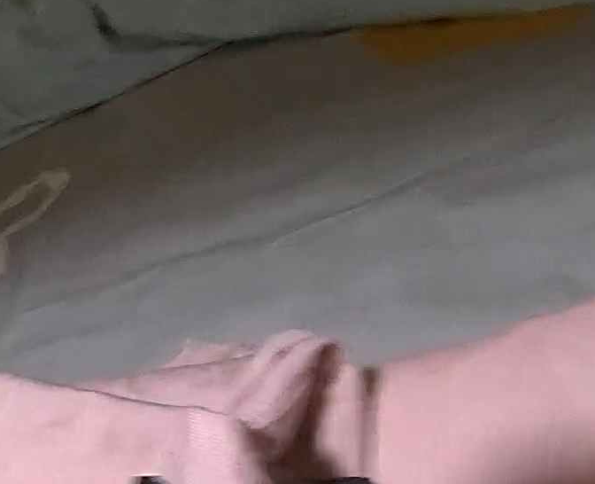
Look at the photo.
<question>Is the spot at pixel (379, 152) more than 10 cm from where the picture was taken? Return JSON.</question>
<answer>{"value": true}</answer>
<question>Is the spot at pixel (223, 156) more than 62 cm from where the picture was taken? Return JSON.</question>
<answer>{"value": false}</answer>
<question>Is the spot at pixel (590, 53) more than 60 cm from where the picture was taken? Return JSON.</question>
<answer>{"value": false}</answer>
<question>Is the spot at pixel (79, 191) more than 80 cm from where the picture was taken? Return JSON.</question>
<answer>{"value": false}</answer>
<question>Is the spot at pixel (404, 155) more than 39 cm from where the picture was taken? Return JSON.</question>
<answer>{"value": false}</answer>
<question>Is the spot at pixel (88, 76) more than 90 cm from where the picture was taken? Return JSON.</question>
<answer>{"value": false}</answer>
